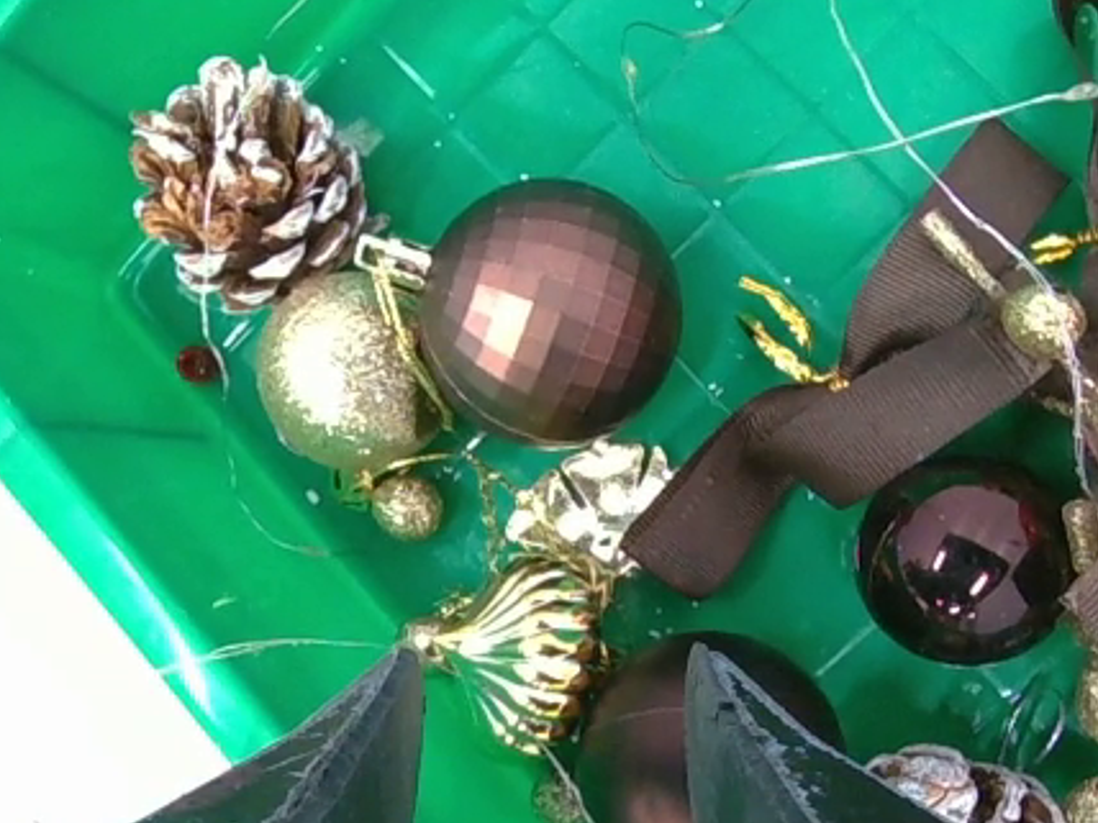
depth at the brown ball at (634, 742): 6 inches
